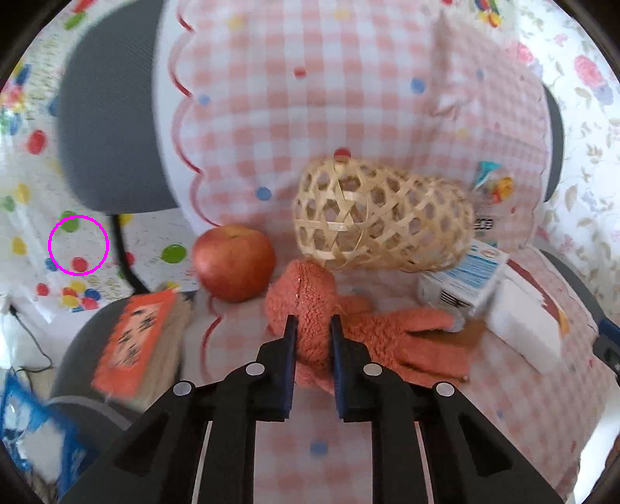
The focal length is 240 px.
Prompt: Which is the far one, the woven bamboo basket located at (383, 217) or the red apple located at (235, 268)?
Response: the red apple

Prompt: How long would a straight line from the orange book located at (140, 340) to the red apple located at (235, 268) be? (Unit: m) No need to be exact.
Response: 0.10 meters

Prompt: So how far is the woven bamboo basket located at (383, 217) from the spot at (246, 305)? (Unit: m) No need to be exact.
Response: 0.15 meters

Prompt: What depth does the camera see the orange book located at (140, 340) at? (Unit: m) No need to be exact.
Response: 0.15 meters

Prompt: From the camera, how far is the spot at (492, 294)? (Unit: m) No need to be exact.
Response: 0.18 meters

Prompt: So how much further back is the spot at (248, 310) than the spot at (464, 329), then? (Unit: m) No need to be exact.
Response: 0.05 meters

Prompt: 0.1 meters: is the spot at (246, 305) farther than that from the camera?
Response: yes

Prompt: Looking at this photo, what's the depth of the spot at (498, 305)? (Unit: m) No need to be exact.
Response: 0.17 meters

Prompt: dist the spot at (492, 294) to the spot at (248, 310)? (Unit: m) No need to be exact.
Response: 0.23 meters

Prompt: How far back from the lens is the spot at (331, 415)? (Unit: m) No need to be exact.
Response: 0.14 meters

